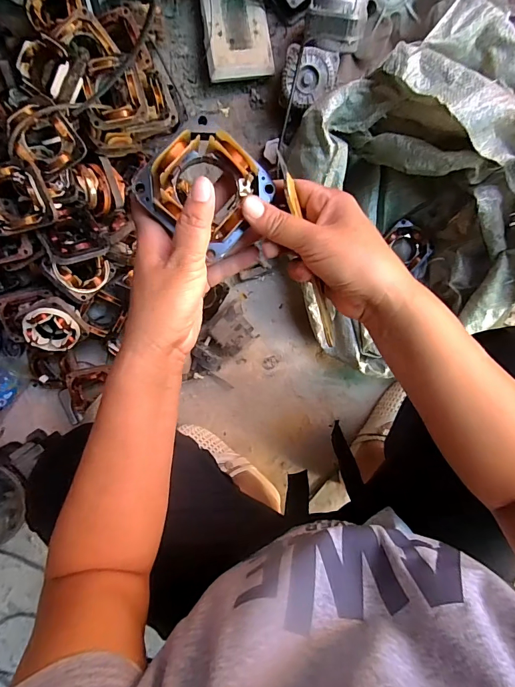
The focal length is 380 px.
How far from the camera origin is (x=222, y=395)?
2.378ft

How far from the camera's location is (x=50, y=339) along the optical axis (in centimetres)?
59.7

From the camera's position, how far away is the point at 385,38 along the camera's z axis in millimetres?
597

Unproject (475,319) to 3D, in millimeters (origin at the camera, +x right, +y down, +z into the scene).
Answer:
(339, -38, 585)

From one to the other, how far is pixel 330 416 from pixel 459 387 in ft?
1.579

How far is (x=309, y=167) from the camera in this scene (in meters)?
0.556

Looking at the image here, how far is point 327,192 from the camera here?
281 mm

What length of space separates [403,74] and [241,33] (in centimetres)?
30.0

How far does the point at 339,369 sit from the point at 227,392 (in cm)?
21.8

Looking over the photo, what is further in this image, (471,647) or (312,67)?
(312,67)

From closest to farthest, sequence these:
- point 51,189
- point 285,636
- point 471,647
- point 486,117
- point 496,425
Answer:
point 471,647 → point 285,636 → point 496,425 → point 486,117 → point 51,189

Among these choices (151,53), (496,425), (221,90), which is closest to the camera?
(496,425)

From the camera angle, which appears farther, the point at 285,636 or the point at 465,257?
the point at 465,257

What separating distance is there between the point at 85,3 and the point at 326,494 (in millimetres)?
930

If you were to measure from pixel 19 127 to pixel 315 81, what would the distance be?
0.423m

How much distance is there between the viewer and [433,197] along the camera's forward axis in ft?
2.028

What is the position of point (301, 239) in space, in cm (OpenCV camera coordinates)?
(3.1, -7.2, 26.0)

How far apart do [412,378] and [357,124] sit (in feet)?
1.397

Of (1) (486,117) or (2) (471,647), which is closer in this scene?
(2) (471,647)

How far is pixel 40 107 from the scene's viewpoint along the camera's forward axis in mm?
475

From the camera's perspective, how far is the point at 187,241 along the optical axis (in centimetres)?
25.4

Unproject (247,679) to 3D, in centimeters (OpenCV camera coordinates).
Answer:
(-0.5, 15.8, 17.6)

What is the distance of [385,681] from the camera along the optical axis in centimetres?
16.0
